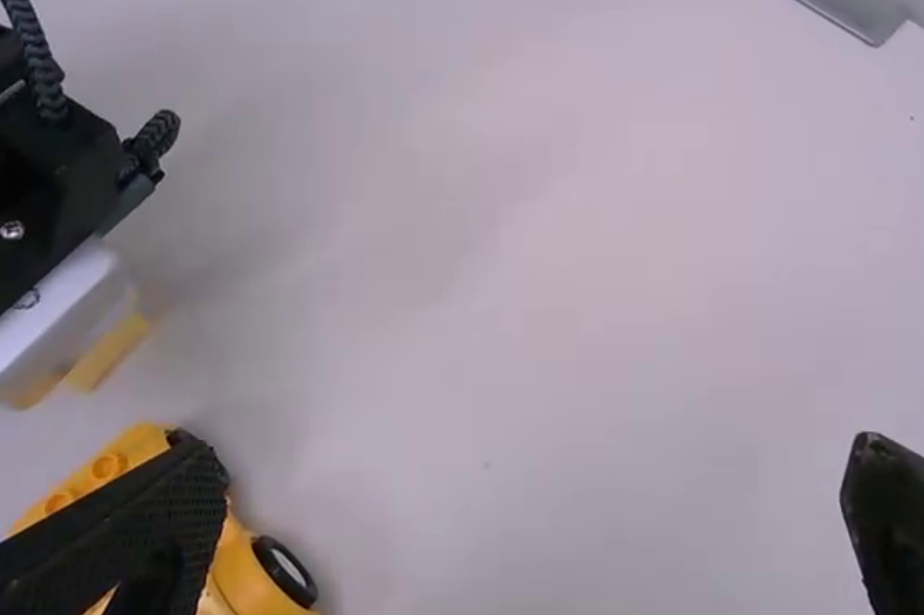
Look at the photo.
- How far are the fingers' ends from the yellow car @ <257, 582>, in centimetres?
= 13.5
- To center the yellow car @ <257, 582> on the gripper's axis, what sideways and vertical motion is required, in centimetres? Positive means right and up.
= -7.8, -9.7
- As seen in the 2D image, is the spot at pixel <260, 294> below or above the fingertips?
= above
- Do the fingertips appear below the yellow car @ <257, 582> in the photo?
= no
